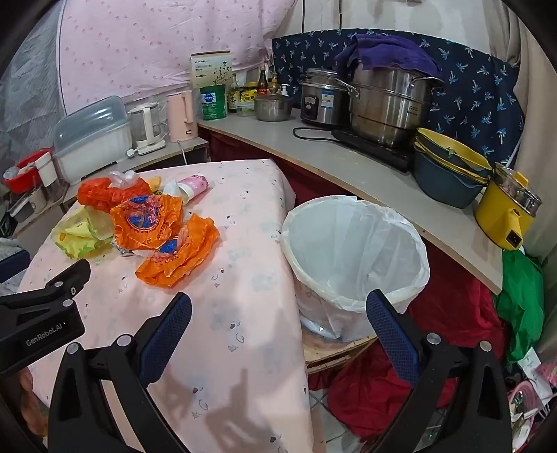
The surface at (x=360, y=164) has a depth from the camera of 540 mm.
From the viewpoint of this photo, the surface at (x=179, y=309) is 93 mm away.
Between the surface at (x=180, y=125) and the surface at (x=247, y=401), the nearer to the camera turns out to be the surface at (x=247, y=401).
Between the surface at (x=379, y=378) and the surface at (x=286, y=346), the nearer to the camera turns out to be the surface at (x=286, y=346).
